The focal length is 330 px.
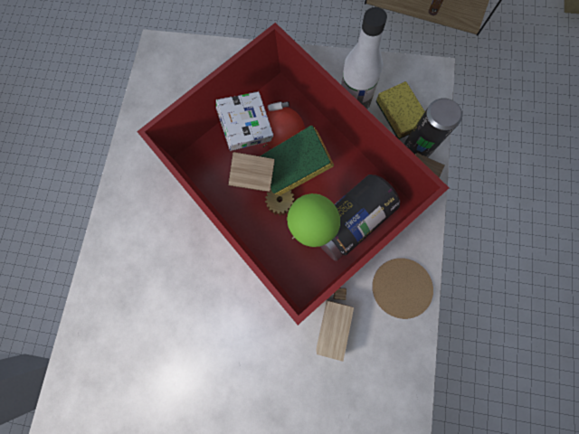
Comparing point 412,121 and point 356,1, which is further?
point 356,1

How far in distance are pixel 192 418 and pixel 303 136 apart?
20.07 inches

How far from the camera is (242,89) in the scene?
627 millimetres

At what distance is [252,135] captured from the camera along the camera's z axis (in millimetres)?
535

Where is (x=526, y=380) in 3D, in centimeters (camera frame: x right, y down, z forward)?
(92.3, 63.5, 126.5)

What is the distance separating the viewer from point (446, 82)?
648 millimetres

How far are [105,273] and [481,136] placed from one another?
1570 millimetres

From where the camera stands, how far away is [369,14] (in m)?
0.424

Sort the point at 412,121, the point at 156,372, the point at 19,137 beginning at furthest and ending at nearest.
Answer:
the point at 19,137 > the point at 412,121 > the point at 156,372

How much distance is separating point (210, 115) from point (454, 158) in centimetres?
123.2

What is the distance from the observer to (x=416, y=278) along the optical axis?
571mm

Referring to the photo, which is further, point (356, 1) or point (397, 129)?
point (356, 1)

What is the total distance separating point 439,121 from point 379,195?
140 mm

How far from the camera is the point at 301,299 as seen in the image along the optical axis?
576 millimetres

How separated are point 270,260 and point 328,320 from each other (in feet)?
0.483

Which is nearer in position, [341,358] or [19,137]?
[341,358]

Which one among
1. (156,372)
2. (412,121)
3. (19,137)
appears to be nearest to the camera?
(156,372)

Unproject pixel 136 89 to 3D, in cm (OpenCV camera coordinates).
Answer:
(-32.4, -27.0, 68.8)

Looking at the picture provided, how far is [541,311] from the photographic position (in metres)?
1.313

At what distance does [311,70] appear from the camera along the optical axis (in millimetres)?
554

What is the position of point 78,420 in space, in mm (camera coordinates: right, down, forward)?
(-363, 351, 560)

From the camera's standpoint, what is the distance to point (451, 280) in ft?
4.454

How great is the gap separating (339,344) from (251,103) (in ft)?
1.375
